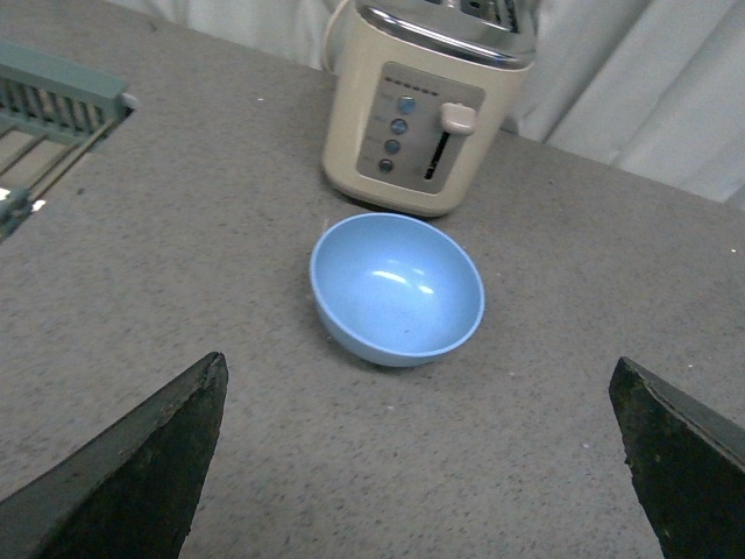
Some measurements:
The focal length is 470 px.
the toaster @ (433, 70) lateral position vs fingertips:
4 cm right
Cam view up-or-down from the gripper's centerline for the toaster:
up
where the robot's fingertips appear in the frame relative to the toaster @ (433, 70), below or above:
below
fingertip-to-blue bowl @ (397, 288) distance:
31 cm
